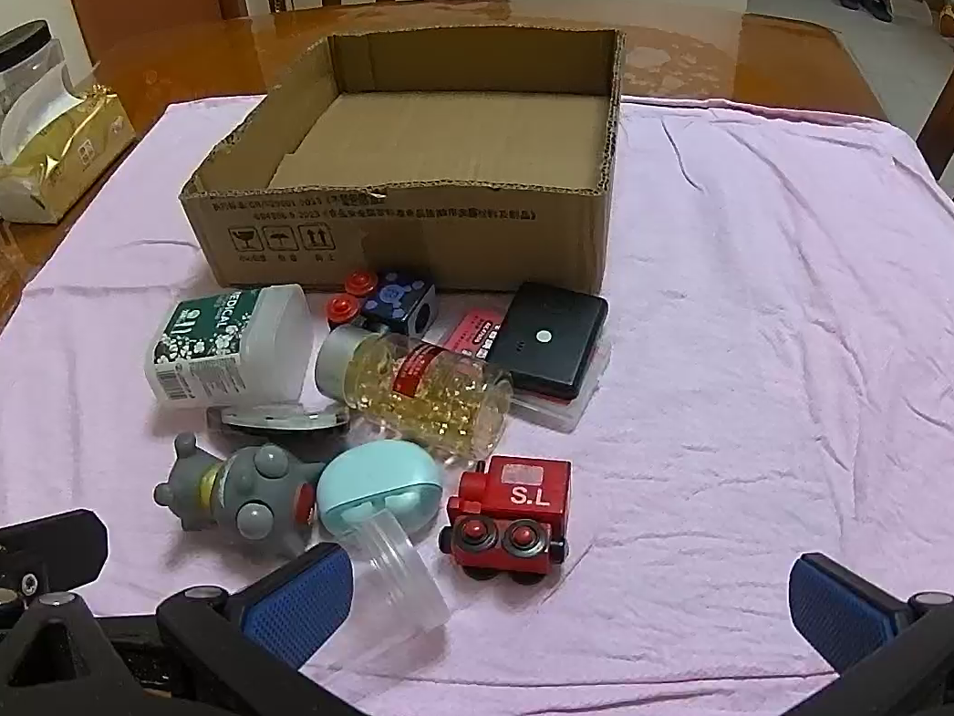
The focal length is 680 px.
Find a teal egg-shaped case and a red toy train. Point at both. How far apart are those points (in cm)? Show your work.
Teal egg-shaped case: at (380, 488), depth ≈ 29.3 cm
Red toy train: at (513, 515), depth ≈ 28.2 cm
Difference in the image plane ≈ 6.1 cm
Depth difference = 29.3 − 28.2 = 1.1 cm
Straight-line distance = √(difference in the image plane² + depth difference²) = √(6.1² + 1.1²) = 6.2 cm
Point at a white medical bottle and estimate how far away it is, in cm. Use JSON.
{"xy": [230, 345], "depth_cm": 31.2}
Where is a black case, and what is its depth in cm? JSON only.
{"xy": [555, 337], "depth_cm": 35.2}
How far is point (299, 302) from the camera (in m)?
0.35
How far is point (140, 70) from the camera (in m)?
0.65
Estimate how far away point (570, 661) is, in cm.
26.8
